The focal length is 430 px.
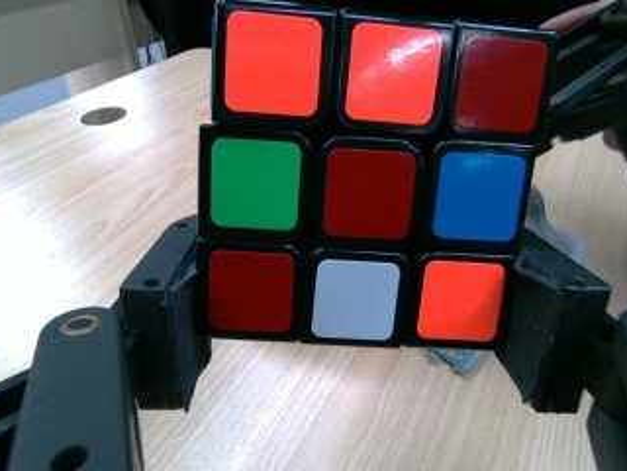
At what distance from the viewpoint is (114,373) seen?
0.194 feet

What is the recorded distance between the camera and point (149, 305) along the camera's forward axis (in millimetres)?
72

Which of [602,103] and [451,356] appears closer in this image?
[602,103]

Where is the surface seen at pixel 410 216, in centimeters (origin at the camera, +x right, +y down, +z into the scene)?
(1.8, -0.4, 8.2)

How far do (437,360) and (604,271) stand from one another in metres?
0.132

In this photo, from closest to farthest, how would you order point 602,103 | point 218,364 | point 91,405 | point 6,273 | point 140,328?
point 91,405
point 140,328
point 602,103
point 218,364
point 6,273

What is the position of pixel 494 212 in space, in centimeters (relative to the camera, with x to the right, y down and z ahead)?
(3.5, -0.4, 8.3)

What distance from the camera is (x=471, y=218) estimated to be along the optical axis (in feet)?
0.271

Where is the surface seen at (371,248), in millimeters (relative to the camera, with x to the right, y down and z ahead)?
(11, 3, 84)

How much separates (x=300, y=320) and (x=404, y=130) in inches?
1.66

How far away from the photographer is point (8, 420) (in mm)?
63

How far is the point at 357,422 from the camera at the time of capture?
0.191 metres

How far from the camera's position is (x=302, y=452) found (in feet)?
0.593

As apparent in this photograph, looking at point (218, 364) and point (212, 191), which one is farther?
point (218, 364)

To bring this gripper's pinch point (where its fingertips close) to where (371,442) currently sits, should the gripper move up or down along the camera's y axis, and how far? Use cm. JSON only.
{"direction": "down", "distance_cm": 8.3}

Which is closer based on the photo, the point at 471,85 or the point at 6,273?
the point at 471,85

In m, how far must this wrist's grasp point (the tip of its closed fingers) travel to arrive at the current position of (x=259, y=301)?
0.033

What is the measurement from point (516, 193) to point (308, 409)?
0.150 m

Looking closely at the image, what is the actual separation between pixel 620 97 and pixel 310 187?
0.528 ft

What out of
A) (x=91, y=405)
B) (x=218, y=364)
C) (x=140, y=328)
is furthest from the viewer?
(x=218, y=364)

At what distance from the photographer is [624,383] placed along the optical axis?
6.7 cm

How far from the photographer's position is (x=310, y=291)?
0.085m

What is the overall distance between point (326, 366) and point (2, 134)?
0.426m

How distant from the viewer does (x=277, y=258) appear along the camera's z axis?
8.3 centimetres

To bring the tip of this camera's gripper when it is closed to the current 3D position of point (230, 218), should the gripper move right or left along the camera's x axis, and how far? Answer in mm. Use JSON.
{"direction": "left", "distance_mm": 22}

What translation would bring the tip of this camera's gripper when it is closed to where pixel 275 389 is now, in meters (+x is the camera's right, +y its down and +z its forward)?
(-0.024, 0.068, 0.091)

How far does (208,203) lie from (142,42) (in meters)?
1.935
